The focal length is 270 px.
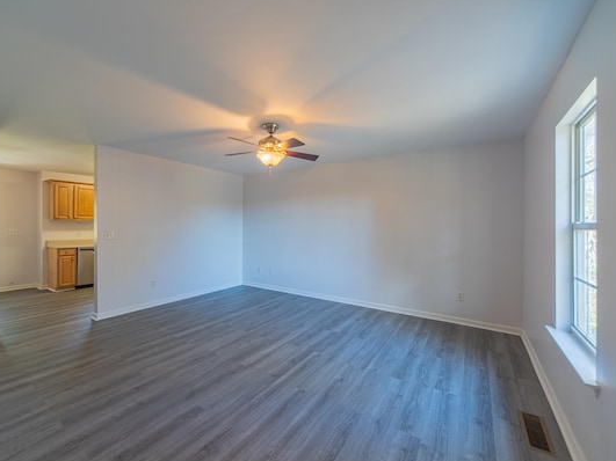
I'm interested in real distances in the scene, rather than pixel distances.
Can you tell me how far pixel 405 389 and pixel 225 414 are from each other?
1507mm

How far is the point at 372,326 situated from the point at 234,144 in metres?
3.23

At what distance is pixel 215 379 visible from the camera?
2465 millimetres

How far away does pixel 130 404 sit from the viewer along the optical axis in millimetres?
2073

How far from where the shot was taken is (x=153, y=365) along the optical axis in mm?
2660

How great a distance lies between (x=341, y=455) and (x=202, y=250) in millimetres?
4477

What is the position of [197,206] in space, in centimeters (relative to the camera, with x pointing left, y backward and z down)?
(222, -525, -48)

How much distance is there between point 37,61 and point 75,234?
19.3 ft

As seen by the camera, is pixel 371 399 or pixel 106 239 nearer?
pixel 371 399

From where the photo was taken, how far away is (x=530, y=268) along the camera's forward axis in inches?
123

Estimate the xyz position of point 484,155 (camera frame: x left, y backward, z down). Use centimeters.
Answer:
(-241, -380, -104)

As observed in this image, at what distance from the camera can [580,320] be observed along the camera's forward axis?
2055mm

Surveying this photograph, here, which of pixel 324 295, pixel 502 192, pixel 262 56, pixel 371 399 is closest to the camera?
pixel 262 56

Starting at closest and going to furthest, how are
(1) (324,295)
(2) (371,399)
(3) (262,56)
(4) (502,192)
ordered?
(3) (262,56)
(2) (371,399)
(4) (502,192)
(1) (324,295)

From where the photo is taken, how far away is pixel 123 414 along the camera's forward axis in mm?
1967

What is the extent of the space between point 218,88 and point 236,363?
2.60 meters

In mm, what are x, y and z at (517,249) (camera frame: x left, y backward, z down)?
(-2703, -3627, 239)

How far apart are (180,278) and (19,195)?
165 inches

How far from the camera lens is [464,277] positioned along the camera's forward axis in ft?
13.0

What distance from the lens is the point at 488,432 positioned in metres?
1.94

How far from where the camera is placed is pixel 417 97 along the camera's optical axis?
7.97 feet

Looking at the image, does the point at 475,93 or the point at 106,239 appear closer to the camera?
the point at 475,93

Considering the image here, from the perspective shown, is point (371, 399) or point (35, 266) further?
point (35, 266)
